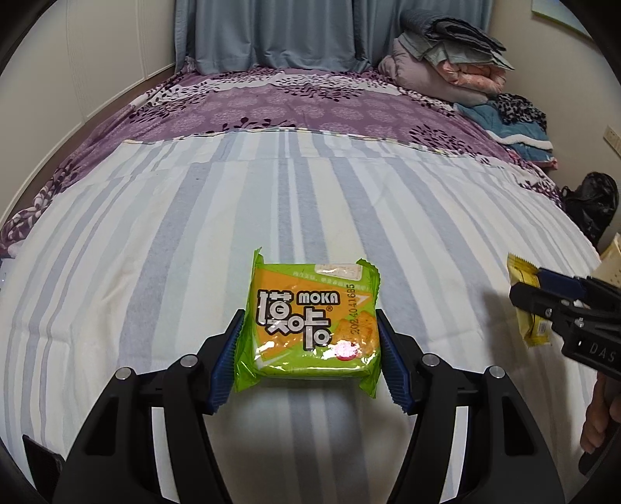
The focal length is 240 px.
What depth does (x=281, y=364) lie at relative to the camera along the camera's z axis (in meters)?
0.091

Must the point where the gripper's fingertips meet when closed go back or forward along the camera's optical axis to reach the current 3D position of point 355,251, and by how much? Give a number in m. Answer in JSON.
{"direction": "forward", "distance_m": 0.064}

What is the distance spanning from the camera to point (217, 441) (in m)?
0.098

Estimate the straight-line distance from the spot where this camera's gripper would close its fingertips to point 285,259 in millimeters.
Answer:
65

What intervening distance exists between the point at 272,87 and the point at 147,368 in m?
0.927

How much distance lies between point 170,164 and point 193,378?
40.9cm

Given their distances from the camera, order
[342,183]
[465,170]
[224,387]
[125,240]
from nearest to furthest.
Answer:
[224,387]
[125,240]
[342,183]
[465,170]

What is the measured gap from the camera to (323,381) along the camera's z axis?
12.7 centimetres

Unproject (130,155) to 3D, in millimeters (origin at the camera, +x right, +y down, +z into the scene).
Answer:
(-398, -222, 392)

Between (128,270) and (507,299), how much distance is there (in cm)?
34.8

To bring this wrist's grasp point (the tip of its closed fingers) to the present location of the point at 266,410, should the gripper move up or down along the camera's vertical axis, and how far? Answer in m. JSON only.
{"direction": "down", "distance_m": 0.054}

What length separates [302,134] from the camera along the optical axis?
0.472 m

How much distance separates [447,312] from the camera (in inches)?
6.25

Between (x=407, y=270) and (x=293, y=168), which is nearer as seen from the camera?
(x=407, y=270)

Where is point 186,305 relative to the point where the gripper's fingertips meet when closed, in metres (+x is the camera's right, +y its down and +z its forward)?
(-0.086, 0.002, 0.021)

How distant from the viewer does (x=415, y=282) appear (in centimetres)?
17.6

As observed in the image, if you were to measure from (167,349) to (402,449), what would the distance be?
0.162 metres

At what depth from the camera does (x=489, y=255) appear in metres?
0.201

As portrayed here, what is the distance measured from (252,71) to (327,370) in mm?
1296

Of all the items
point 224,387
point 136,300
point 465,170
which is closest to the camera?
point 224,387

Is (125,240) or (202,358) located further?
(125,240)

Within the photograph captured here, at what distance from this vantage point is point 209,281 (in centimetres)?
16.7

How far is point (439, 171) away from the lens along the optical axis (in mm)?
325

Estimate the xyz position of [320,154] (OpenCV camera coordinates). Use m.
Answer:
(0.021, -0.176, 0.393)

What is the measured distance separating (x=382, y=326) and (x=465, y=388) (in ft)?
0.158

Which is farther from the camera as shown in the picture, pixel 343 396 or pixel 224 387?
pixel 343 396

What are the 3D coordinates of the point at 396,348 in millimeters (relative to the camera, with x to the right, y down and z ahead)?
(35, 37, 84)
